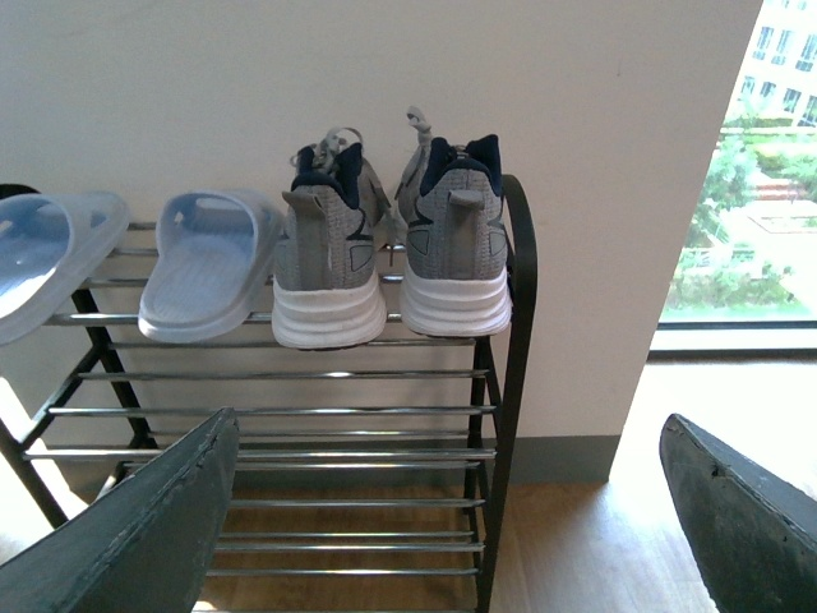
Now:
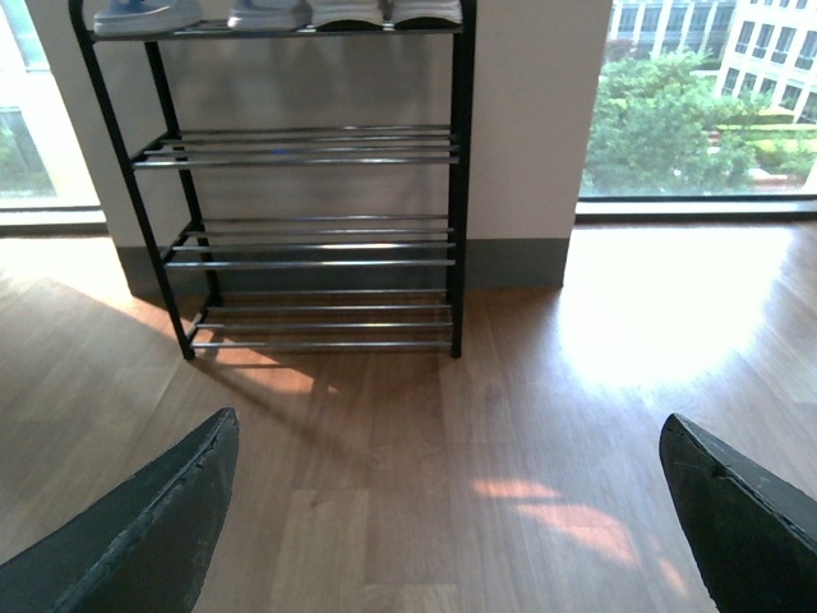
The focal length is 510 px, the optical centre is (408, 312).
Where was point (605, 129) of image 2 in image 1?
hidden
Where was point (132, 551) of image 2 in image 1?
on the gripper
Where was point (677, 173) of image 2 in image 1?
hidden
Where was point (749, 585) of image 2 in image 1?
on the gripper
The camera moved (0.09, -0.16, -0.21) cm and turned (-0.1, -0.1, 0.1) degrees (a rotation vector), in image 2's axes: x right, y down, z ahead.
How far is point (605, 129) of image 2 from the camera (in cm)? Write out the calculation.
In image 1: hidden, so can't triangulate
Estimated depth ≈ 136.5 cm
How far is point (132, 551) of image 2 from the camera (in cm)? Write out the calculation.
In image 1: it moves with the camera, so can't triangulate
Estimated depth ≈ 6.6 cm
